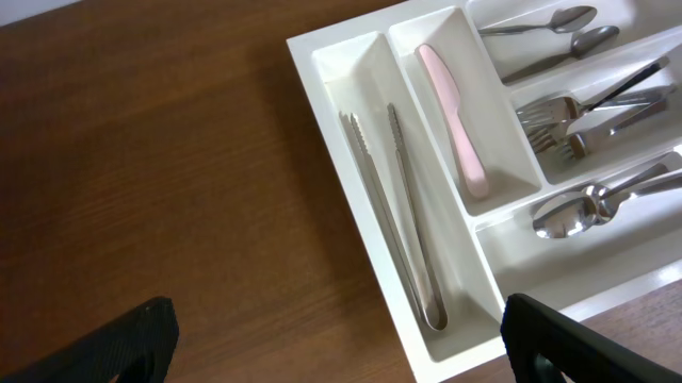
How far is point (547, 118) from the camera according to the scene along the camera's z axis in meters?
0.367

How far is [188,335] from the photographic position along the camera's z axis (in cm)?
33.3

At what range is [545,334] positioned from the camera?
76 mm

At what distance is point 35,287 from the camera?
1.097ft

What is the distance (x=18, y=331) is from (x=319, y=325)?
0.940 ft

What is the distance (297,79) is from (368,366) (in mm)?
304

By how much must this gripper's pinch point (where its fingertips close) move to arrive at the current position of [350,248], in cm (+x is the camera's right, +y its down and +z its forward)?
(0.9, 2.3, 25.5)

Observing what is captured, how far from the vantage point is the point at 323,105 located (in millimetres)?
319

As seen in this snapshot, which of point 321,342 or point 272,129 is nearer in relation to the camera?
point 321,342

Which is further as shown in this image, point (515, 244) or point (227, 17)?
point (227, 17)

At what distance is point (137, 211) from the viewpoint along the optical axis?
13.74 inches

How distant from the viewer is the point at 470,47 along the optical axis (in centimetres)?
34.2

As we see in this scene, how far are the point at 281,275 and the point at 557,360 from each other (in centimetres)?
29.5

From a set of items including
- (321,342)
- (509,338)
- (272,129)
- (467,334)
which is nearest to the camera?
(509,338)

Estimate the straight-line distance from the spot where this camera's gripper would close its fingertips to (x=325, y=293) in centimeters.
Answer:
25.7

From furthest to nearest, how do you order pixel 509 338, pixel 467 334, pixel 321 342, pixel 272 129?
pixel 272 129
pixel 321 342
pixel 467 334
pixel 509 338

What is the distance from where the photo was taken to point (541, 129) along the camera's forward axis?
1.215 ft

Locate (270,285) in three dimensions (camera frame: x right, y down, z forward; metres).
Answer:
(-0.071, 0.093, 0.343)

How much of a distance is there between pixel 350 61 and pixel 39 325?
1.306ft

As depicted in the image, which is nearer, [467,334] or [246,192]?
[467,334]

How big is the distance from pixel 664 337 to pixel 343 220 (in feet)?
1.129

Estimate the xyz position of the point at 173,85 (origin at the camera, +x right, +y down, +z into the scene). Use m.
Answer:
(-0.182, -0.115, 0.370)

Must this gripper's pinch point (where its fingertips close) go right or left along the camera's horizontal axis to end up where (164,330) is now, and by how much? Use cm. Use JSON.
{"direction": "left", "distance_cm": 4.6}

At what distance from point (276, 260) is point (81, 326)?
0.646ft

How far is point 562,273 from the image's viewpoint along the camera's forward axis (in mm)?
351

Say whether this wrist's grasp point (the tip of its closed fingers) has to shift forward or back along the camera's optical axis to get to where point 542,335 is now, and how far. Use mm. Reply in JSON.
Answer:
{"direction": "back", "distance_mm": 18}

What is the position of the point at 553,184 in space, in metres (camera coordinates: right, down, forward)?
(0.199, -0.007, 0.323)
